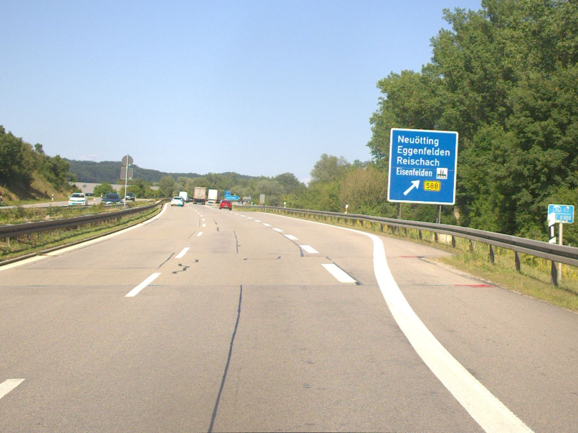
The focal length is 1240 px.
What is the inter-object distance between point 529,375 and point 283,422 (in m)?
3.03

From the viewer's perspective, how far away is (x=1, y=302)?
60.2 ft

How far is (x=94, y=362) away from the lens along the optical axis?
1157 centimetres

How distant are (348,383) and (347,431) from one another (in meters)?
2.14

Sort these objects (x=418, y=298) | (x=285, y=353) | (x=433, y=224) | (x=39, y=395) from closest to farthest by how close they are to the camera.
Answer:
(x=39, y=395), (x=285, y=353), (x=418, y=298), (x=433, y=224)

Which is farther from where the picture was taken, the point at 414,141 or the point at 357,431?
the point at 414,141

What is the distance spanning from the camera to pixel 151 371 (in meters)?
11.0

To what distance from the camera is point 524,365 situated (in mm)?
11343

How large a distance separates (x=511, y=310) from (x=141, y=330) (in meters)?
5.41

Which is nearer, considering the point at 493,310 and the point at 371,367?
the point at 371,367

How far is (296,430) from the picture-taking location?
8.18m

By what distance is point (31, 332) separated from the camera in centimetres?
1417

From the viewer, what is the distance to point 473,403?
9292mm

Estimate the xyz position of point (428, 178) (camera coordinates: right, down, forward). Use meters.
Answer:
(7.21, -1.98, 63.81)

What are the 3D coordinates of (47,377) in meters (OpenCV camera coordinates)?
(-2.06, 1.37, 10.55)

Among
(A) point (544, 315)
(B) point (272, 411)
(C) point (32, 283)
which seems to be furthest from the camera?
(C) point (32, 283)

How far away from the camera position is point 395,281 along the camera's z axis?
897 inches

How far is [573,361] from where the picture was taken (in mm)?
11641

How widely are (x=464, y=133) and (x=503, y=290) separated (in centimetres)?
4408

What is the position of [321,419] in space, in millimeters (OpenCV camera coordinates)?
(223, 1395, 8575)

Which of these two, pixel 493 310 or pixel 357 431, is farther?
pixel 493 310

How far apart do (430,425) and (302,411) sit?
39.7 inches

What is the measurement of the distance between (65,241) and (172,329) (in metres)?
23.9
